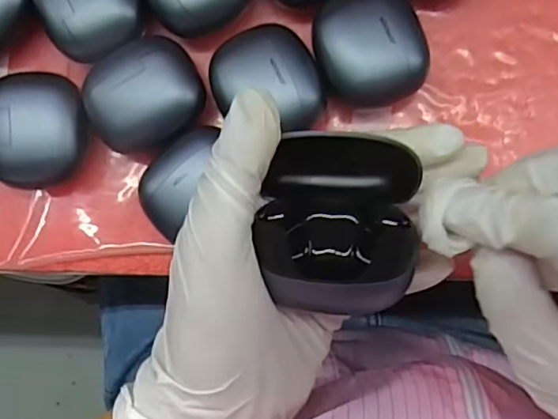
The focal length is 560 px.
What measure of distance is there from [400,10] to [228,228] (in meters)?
0.145

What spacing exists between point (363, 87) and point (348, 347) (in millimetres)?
165

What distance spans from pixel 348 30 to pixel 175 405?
178 millimetres

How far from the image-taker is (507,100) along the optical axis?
10.92 inches

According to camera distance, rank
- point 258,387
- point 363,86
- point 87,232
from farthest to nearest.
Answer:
point 87,232 > point 363,86 > point 258,387

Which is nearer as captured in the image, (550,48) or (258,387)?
(258,387)

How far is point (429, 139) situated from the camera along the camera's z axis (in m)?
0.197

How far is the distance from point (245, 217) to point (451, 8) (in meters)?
0.177

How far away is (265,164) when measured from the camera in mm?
181

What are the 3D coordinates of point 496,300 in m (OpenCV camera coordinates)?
(0.070, 0.030, 0.180)

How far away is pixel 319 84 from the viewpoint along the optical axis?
0.866ft

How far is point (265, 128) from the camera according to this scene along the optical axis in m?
0.178

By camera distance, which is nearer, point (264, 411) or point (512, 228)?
point (512, 228)

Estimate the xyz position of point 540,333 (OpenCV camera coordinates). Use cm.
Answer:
(8.2, 3.9, 17.5)

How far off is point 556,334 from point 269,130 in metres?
0.111

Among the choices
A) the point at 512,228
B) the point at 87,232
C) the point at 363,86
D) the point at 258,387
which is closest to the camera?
the point at 512,228

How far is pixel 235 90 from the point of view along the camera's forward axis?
0.869 feet

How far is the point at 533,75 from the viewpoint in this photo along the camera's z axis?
0.277 m

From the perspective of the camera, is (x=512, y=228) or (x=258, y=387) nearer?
(x=512, y=228)

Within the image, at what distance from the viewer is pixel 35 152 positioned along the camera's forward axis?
0.888ft

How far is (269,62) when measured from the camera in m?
0.259

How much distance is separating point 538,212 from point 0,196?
0.261 meters

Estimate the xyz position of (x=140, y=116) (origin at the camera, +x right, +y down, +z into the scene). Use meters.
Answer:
(-0.066, -0.044, 0.265)
